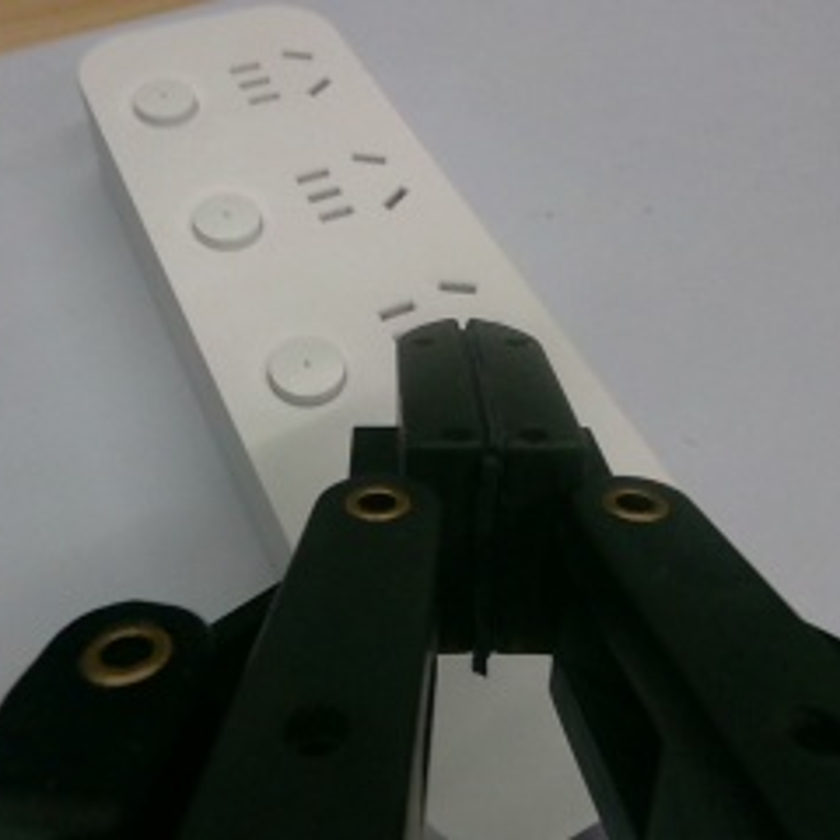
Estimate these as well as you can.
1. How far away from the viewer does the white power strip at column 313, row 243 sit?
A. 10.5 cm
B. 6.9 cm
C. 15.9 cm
C
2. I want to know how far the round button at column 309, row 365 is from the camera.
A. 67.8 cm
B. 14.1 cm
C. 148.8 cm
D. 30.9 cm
B
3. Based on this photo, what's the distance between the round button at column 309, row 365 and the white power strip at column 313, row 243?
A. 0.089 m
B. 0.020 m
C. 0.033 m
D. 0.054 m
C
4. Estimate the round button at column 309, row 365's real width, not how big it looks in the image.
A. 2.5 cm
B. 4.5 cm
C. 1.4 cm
C
